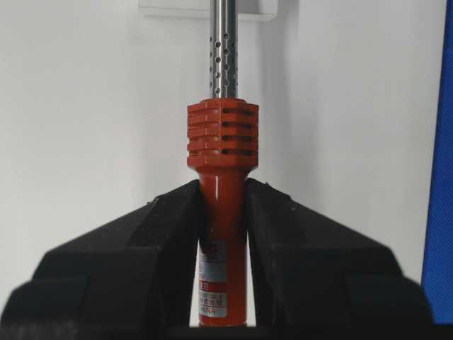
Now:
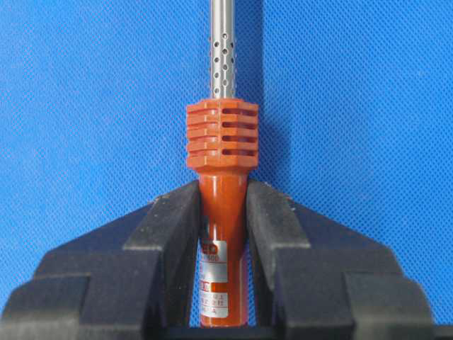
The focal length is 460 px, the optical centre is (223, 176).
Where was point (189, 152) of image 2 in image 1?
moved
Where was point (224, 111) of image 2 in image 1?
moved
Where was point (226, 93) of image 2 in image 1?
moved
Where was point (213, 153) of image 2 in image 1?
moved
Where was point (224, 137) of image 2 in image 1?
moved
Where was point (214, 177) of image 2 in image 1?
moved
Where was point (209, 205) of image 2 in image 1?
moved
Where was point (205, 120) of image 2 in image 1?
moved
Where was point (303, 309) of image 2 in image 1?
on the gripper
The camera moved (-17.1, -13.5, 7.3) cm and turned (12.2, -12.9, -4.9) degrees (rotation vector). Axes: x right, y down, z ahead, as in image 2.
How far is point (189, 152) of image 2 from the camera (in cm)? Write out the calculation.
Match in image 1: it moved, so can't triangulate
Depth by eye ≈ 15.2 cm
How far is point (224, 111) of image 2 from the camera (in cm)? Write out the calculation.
Match in image 1: it moved, so can't triangulate
Depth by eye ≈ 14.6 cm
